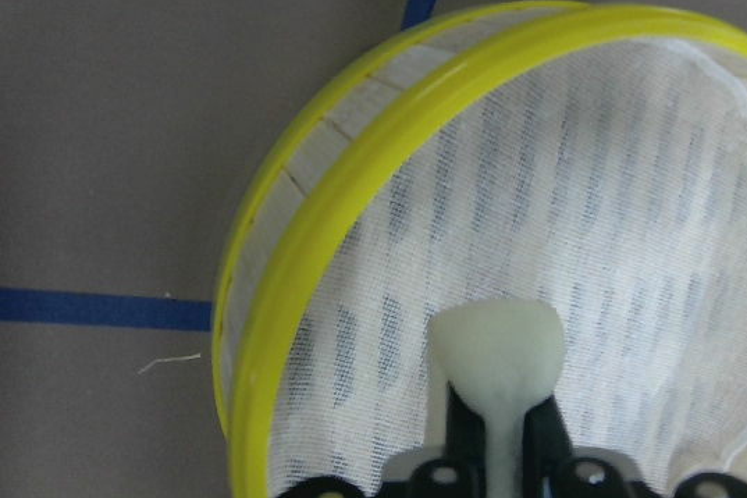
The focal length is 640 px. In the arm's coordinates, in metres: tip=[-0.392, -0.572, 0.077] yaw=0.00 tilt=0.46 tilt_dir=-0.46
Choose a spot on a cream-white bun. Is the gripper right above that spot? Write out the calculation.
Cream-white bun: pixel (497, 358)
Spot straight below the gripper: (418, 322)
Error right in the image ~ -0.007 m (as if seen from straight overhead; perspective puts the point's pixel right of the landing spot)
Error up in the image ~ 0.026 m (as if seen from straight overhead; perspective puts the point's pixel below the landing spot)
Image right, in the arm's axes = (cos(yaw), sin(yaw)) = (cos(0.00), sin(0.00)) = (1.000, 0.000)
Image up, in the arm's axes = (-sin(yaw), cos(yaw)) = (0.000, 1.000)
Move = error right * image right + error up * image up = -0.007 * (1.000, 0.000) + 0.026 * (0.000, 1.000) = (-0.007, 0.026) m
Goal = tip + move = (-0.392, -0.572) + (-0.007, 0.026) = (-0.399, -0.546) m
Length of the move = sqrt((-0.007)**2 + 0.026**2) = 0.027 m
Lined up (within 0.02 m)? 0.027 >= 0.02, so no
